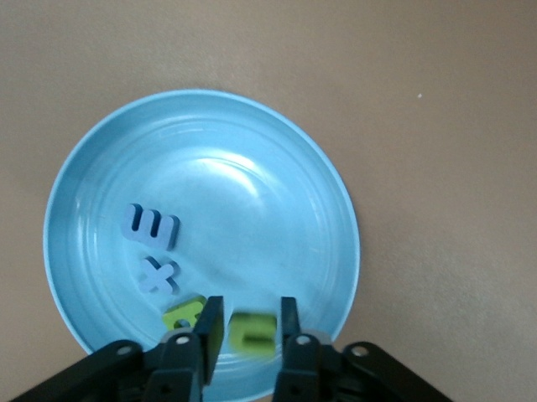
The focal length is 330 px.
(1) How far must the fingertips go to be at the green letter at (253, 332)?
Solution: Roughly 0.3 in
